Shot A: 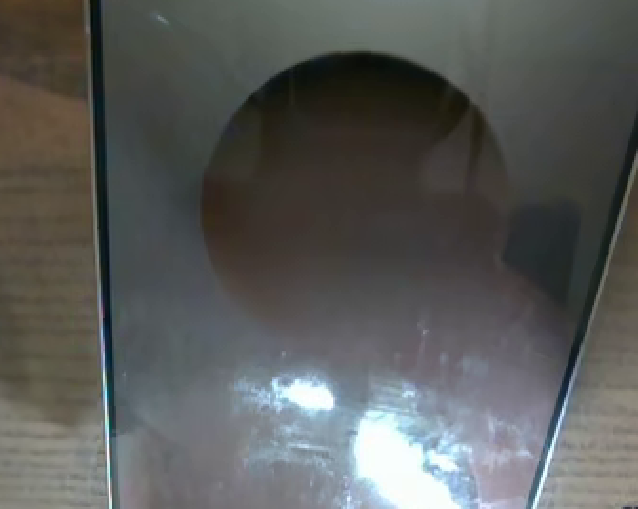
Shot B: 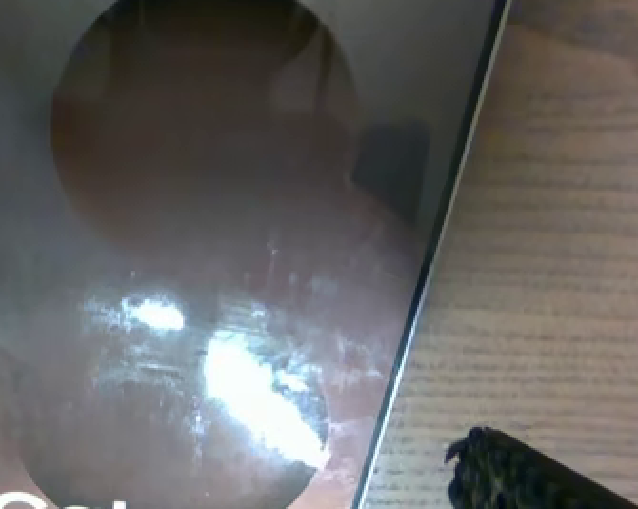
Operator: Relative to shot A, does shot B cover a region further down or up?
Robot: down
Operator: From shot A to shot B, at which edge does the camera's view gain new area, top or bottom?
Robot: bottom
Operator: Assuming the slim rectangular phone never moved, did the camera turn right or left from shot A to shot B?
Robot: right
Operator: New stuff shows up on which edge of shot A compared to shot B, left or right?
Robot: left
